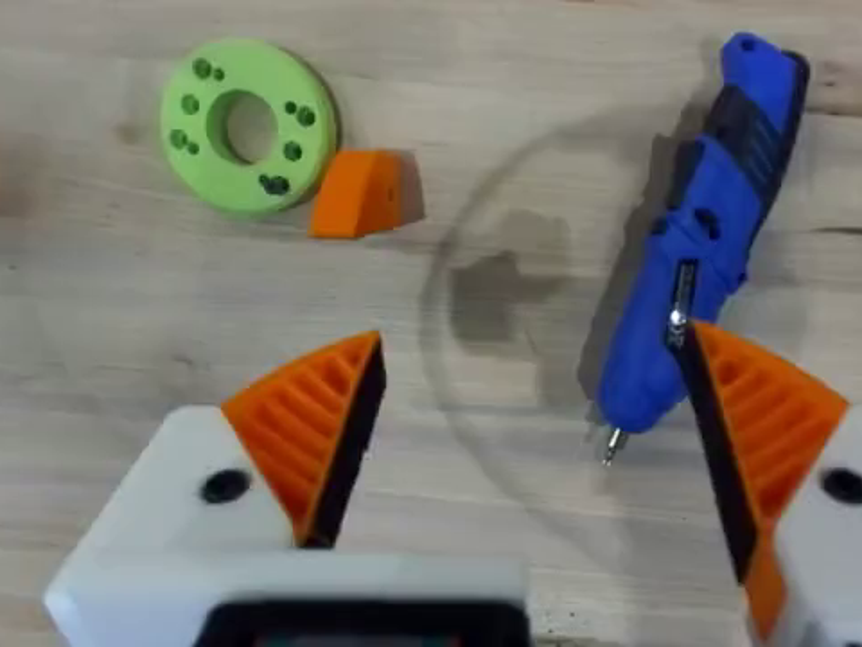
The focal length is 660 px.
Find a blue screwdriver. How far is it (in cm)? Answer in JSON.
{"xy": [733, 160], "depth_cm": 31.7}
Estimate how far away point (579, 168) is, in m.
0.359
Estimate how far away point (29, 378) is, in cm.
39.4
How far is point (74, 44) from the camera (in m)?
0.357
